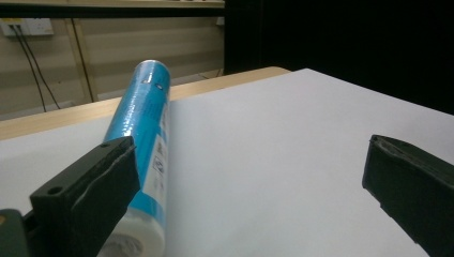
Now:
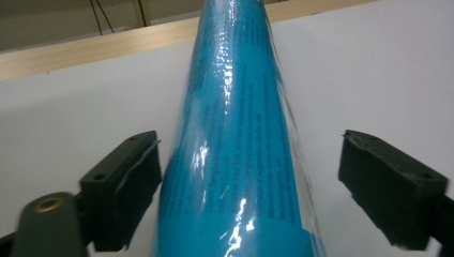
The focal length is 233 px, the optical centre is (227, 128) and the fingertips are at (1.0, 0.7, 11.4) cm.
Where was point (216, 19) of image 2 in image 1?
[128, 99]
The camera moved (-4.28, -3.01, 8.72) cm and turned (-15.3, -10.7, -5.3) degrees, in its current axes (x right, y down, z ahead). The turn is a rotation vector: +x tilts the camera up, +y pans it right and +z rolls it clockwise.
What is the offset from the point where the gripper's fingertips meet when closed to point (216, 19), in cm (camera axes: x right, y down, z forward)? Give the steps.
Match in image 1: (128, 99)
Lens distortion: small
With the camera's turn undone = (128, 99) rotated by (15.3, 10.7, 5.3) degrees = (177, 28)
Parallax in x = 177 − 216 = -39 px
Pixels from centre = 177 − 227 = -50 px
Depth = (focal length × move right − pixels from centre × move ahead) ÷ parallax = (233 × (-4.28) − (-50) × 8.72) ÷ (-39) = (-997.24 − (-436)) ÷ (-39) = -561.24 ÷ (-39) = 14.4 cm
Right of the camera = (x − centre x) × depth ÷ focal length = (216 − 227) × 14.4 ÷ 233 = -0.7 cm
Down from the camera = (y − centre y) × depth ÷ focal length = (19 − 128) × 14.4 ÷ 233 = -6.7 cm
From the fingertips = (right, down, depth) − fingertips = (-0.7, -6.7, 14.4) − (1.0, 0.7, 11.4) = (-1.7, -7.4, 3.0) cm
Is that point where the fingertips would close? no
